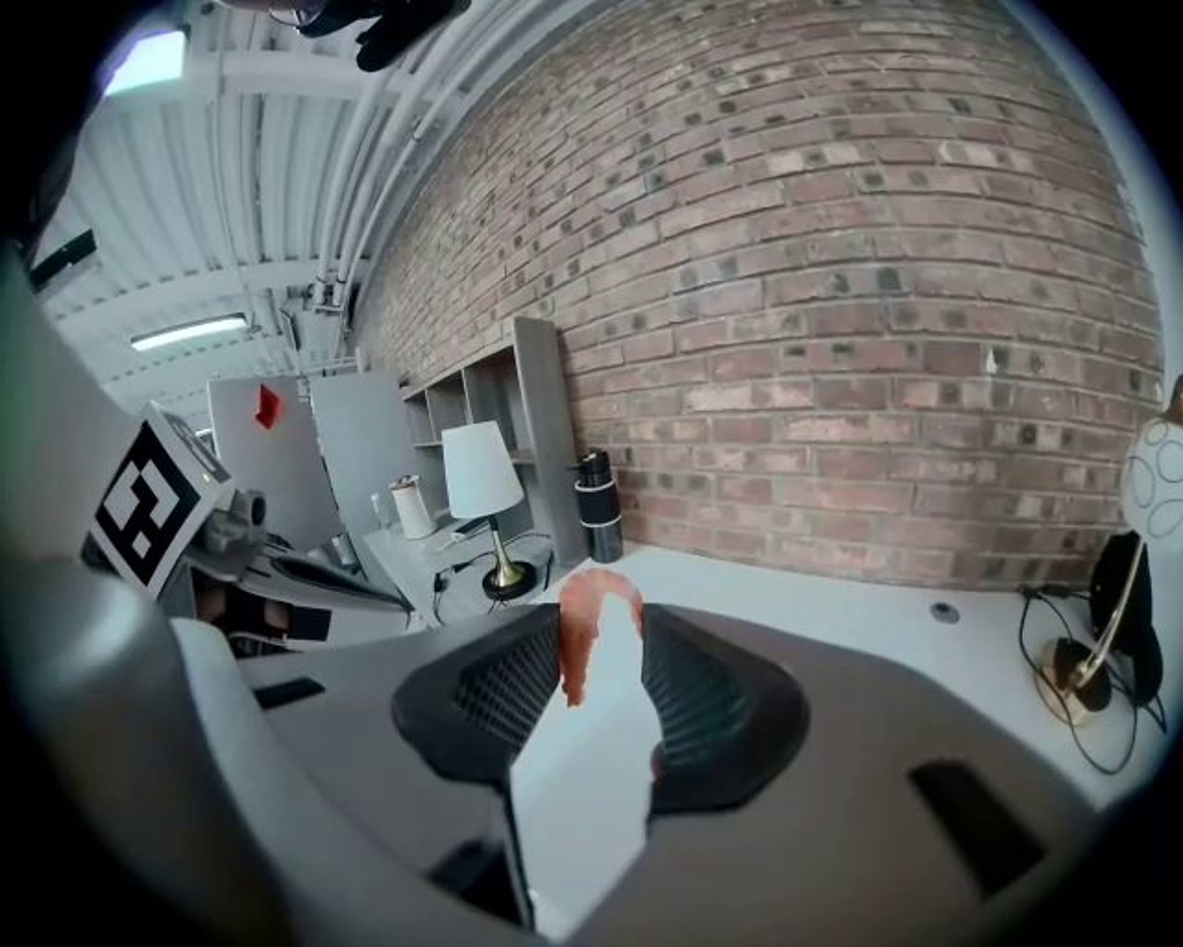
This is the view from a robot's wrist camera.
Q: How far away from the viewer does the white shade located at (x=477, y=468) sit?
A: 51.1 centimeters
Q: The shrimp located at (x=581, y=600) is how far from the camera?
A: 11.8 centimeters
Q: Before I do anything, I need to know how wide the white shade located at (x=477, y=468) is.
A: 13.3 centimeters
